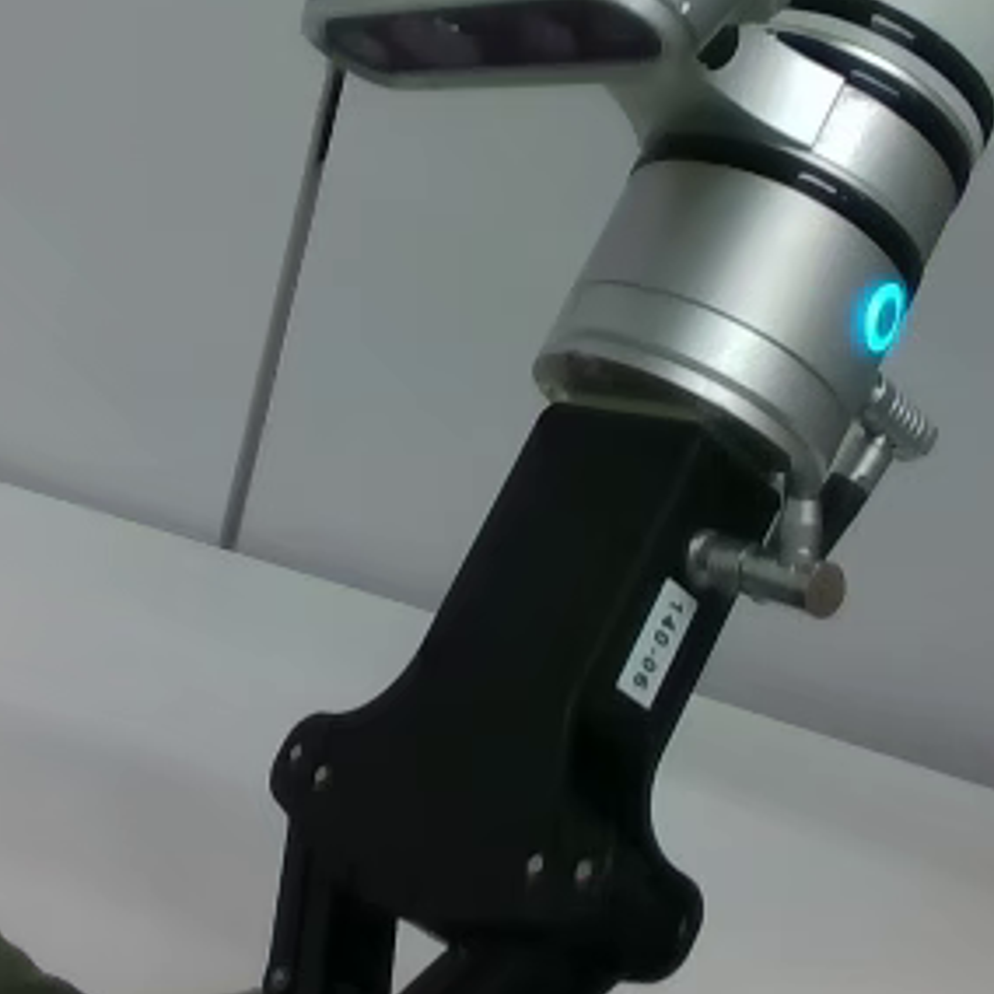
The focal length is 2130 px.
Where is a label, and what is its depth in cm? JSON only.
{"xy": [659, 638], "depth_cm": 36.6}
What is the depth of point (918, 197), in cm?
39.1
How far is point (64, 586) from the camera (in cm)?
75.2
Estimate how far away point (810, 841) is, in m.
0.692
